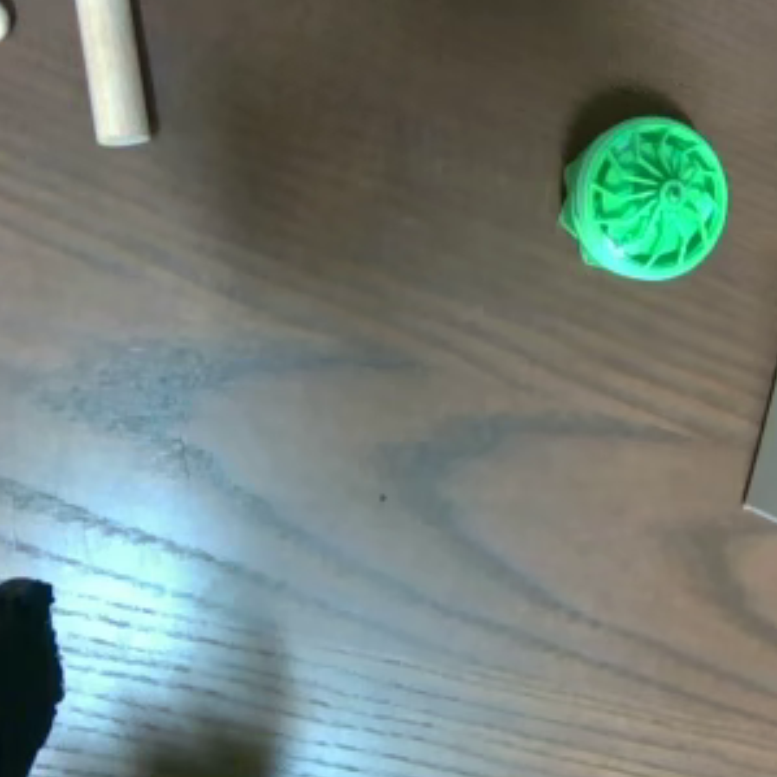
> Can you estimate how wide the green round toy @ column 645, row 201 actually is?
From the image, the width of the green round toy @ column 645, row 201 is estimated at 0.053 metres.
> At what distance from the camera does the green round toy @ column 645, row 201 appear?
The green round toy @ column 645, row 201 sits 0.264 metres from the camera.
